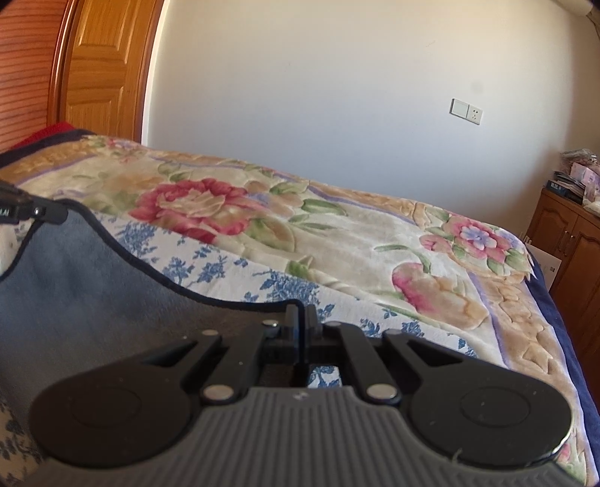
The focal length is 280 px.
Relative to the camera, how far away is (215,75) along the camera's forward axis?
1367 mm

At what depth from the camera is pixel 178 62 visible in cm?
137.4

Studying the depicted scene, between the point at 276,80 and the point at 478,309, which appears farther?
the point at 276,80

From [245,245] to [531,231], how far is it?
1.556 meters

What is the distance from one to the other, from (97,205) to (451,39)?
1587 millimetres

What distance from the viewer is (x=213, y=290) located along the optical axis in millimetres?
277

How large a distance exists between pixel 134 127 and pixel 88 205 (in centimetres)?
153.0

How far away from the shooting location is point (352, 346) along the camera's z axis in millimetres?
80

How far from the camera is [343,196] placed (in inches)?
25.52

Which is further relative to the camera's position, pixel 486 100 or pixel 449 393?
pixel 486 100

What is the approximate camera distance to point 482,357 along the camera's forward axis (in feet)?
0.827

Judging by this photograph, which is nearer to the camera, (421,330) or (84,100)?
(421,330)

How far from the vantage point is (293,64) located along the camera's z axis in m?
1.246

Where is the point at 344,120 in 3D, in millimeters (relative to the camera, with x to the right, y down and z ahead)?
(219, -639, 1310)

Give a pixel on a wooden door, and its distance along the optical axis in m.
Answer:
(101,67), 1.029 m

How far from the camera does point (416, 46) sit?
3.397 ft

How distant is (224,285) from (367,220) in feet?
1.213

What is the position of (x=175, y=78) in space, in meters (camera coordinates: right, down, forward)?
(-0.818, -1.085, 1.426)
